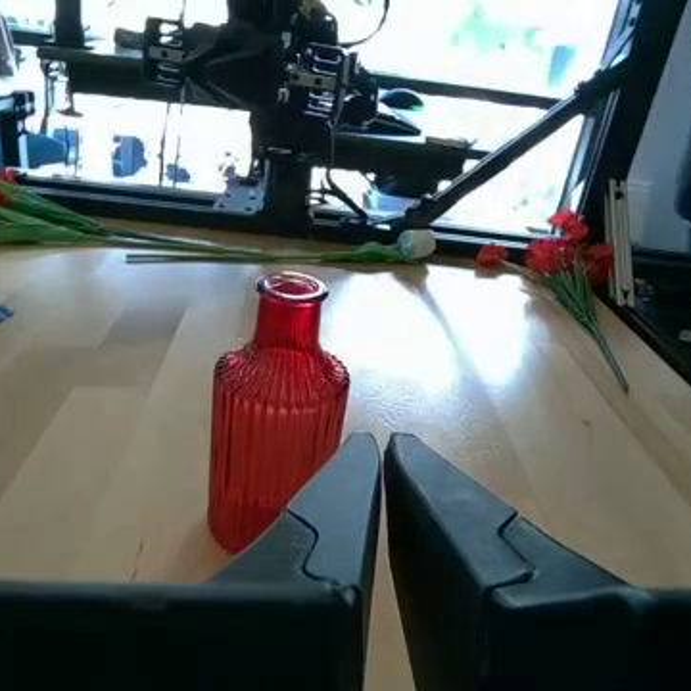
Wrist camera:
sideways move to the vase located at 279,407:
Left: 3.0 centimeters
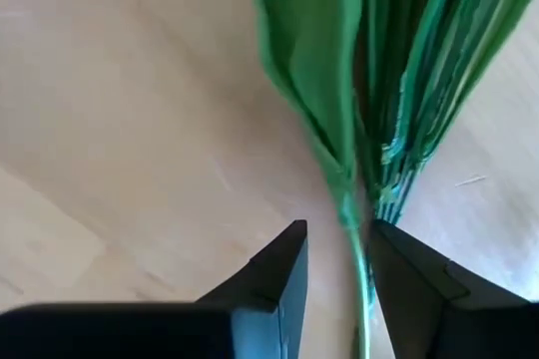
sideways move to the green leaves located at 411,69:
Right: 1.8 centimeters
